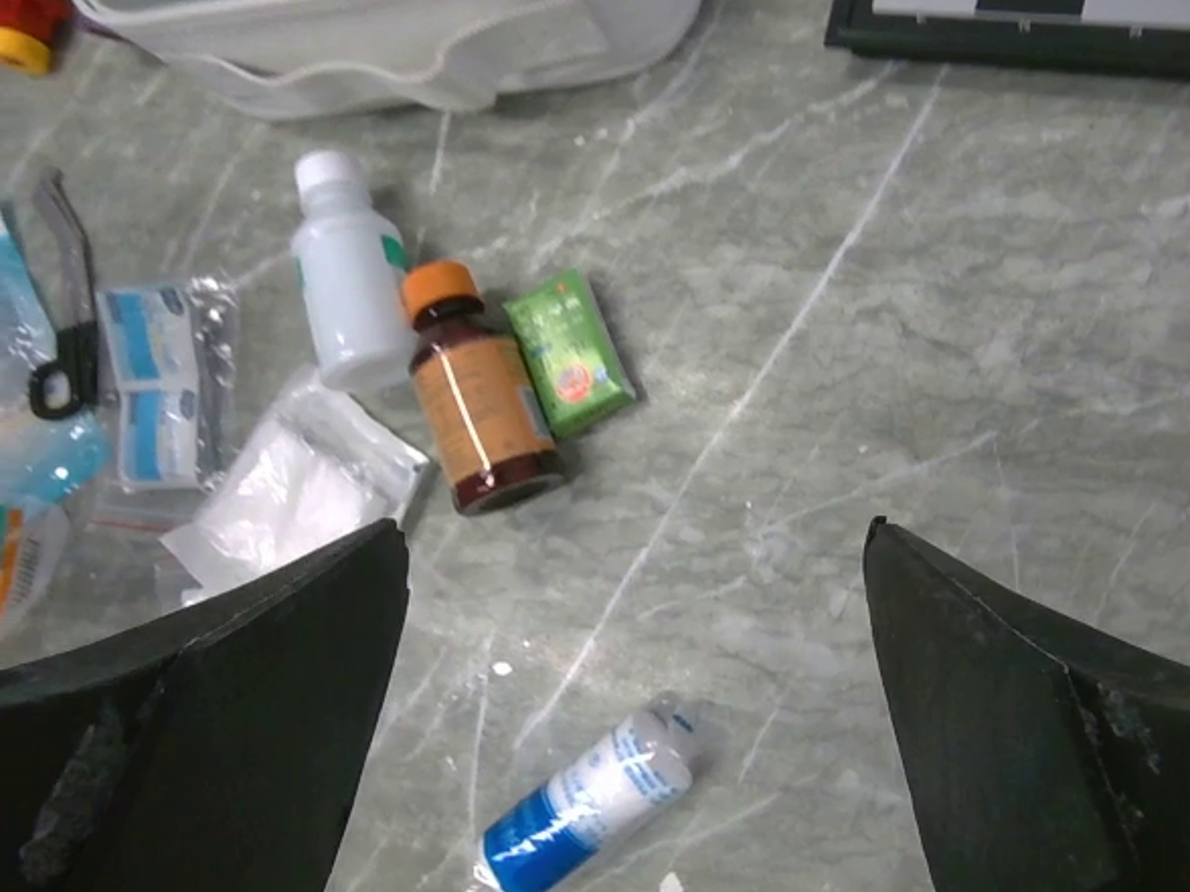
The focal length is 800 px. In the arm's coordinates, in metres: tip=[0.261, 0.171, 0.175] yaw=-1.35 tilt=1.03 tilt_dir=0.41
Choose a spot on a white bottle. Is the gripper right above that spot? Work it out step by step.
White bottle: pixel (349, 249)
Going straight down, the gripper lands at: (787, 538)
Error right in the image ≈ -0.169 m
Error up in the image ≈ 0.117 m
Image right, in the arm's axes = (cos(yaw), sin(yaw)) = (cos(-1.35), sin(-1.35)) = (0.219, -0.976)
Image up, in the arm's axes = (-sin(yaw), cos(yaw)) = (0.976, 0.219)
Move = error right * image right + error up * image up = -0.169 * (0.219, -0.976) + 0.117 * (0.976, 0.219) = (0.077, 0.191) m
New position = tip + move = (0.261, 0.171) + (0.077, 0.191) = (0.338, 0.362) m
Distance to move = sqrt(0.077^2 + 0.191^2) = 0.206 m
Lined up (within 0.02 m)? 0.206 >= 0.02, so no
